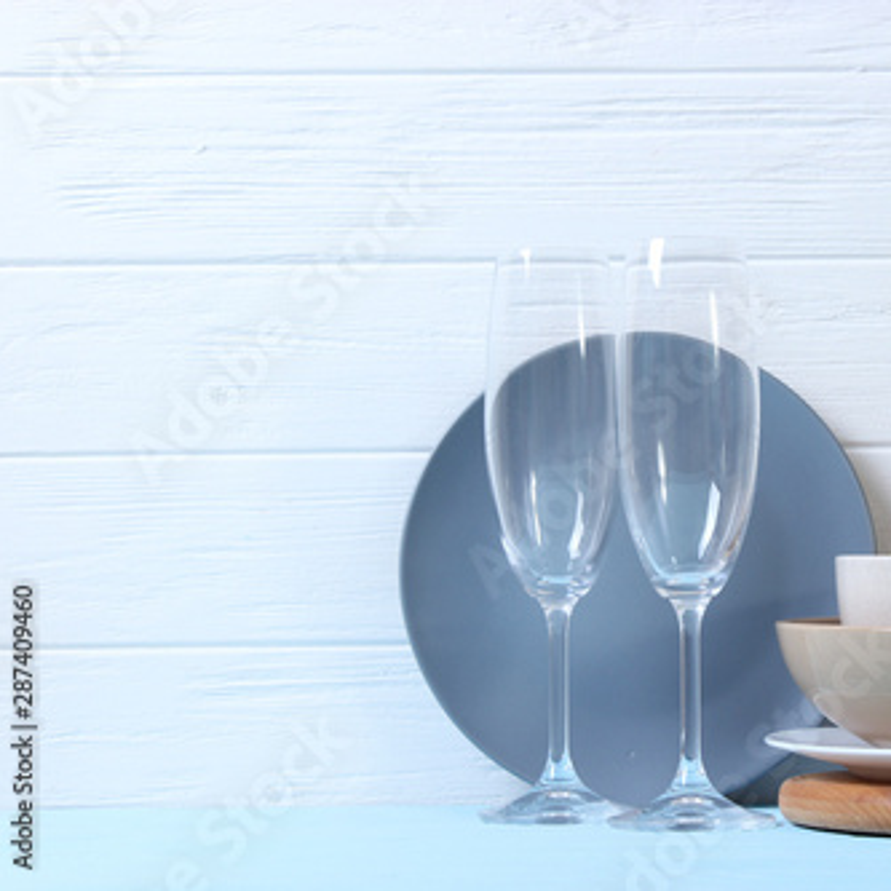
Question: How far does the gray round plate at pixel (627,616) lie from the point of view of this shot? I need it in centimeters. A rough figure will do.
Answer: 117 cm

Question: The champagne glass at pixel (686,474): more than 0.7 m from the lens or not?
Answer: Yes

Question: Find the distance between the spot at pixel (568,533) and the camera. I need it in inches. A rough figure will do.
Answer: 42 in

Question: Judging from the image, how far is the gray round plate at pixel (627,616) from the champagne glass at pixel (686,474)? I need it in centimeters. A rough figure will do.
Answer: 14 cm

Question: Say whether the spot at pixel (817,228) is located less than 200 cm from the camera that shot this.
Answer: Yes

